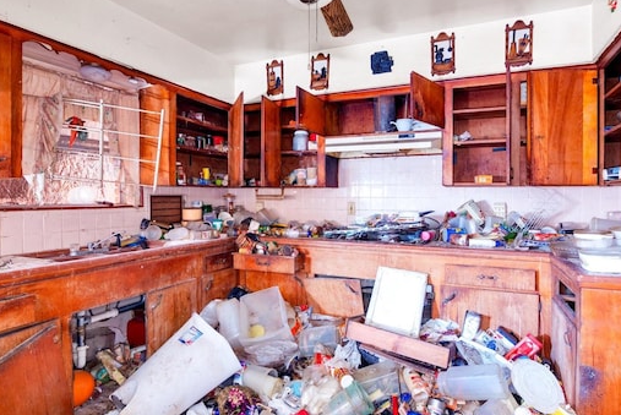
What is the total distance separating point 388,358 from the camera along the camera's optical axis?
86.6 inches

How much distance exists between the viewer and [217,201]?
373 centimetres

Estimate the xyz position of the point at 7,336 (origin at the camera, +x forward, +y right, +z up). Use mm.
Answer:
(1668, -1357, -579)

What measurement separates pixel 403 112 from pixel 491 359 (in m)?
2.09

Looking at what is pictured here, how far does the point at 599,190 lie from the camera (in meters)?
2.72

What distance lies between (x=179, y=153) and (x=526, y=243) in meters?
2.81

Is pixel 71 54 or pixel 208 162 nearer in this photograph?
pixel 71 54

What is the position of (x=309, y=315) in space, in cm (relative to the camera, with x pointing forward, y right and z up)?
(278, -1, -82)

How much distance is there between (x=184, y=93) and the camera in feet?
10.3

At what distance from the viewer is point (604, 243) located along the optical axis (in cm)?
173

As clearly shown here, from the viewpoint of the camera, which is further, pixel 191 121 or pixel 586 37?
pixel 191 121

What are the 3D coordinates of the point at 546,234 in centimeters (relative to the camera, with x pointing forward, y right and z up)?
(256, 166, -19)

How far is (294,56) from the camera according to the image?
3486mm

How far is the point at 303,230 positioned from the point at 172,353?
1.49 m

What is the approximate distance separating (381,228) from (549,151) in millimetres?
1292

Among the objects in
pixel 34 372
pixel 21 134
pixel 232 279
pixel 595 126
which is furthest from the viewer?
pixel 232 279

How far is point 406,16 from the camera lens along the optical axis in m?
2.73

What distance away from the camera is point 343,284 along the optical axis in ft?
9.09

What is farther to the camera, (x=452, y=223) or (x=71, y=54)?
(x=452, y=223)

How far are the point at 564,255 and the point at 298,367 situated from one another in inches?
67.3

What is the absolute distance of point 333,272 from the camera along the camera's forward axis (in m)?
2.84

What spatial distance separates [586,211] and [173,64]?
3445 millimetres

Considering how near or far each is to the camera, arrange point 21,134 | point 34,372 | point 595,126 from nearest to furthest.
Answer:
point 34,372 < point 21,134 < point 595,126
